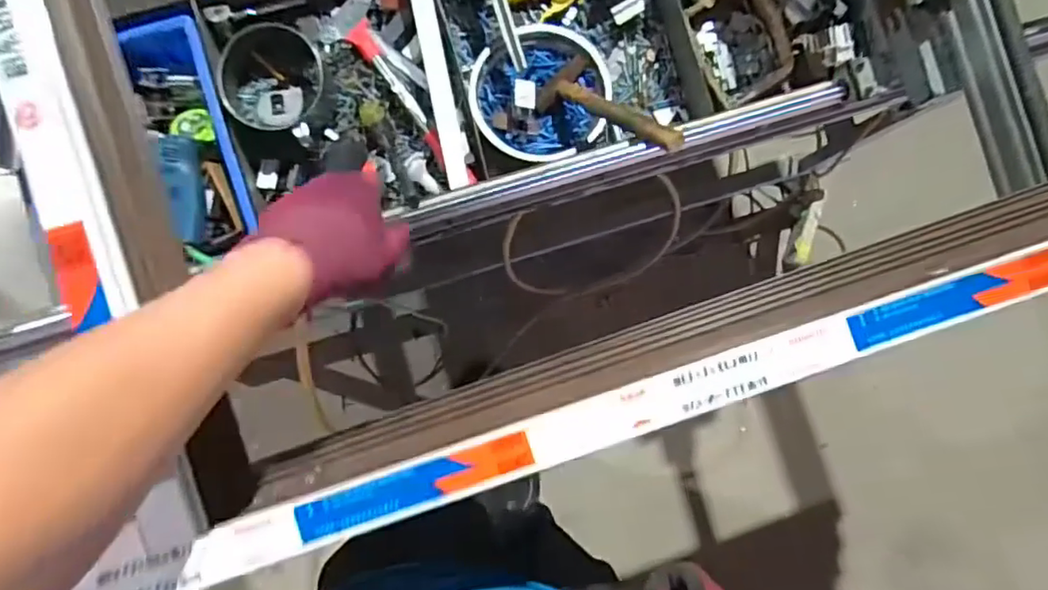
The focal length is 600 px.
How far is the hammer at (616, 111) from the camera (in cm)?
81.0
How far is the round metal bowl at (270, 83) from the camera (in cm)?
88.2
